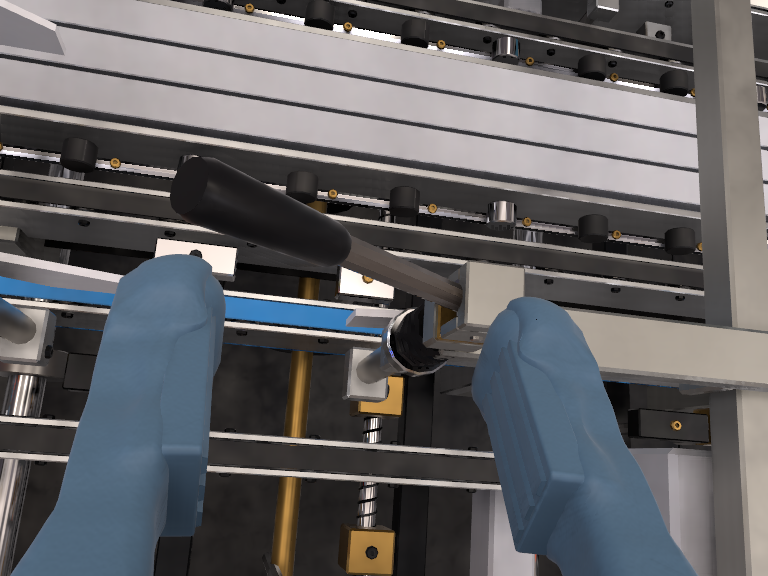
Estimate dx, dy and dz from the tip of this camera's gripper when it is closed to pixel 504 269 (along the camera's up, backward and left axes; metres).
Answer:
(0.016, -0.173, -0.056)

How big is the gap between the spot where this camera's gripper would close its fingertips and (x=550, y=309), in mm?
34

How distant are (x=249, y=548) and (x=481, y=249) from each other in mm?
653

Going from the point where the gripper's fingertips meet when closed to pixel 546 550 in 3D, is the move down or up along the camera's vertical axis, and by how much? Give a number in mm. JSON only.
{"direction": "down", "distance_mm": 29}

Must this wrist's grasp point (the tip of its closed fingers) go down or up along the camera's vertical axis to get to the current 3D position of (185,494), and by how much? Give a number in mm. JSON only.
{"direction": "down", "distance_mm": 17}

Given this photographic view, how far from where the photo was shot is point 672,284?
731 mm

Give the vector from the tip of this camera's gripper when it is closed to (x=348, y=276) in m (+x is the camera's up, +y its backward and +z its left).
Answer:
(0.019, -0.543, 0.029)

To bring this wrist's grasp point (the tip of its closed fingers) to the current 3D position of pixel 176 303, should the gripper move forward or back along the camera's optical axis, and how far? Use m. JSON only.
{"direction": "back", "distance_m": 0.021}

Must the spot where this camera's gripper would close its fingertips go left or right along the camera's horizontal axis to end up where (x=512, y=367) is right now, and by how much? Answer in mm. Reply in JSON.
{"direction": "right", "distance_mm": 26}

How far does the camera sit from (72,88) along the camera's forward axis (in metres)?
0.616

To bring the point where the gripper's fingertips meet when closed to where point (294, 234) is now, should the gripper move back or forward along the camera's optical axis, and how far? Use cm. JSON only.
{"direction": "forward", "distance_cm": 9.3}

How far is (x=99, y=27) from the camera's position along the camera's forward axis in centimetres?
63.4

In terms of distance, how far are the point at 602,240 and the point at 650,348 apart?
367 mm

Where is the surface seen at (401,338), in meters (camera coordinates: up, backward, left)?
(-0.028, -0.384, -0.010)

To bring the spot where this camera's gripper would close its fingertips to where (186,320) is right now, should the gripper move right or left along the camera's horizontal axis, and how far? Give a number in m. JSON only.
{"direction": "left", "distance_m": 0.023}

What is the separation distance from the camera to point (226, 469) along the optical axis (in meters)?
0.598

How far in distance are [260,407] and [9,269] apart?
73.2 cm

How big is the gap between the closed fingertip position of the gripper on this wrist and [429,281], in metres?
0.155

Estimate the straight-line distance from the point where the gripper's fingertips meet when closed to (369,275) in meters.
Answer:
0.131

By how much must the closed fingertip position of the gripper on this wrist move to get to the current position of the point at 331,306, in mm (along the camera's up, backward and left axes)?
(-9, -528, 43)
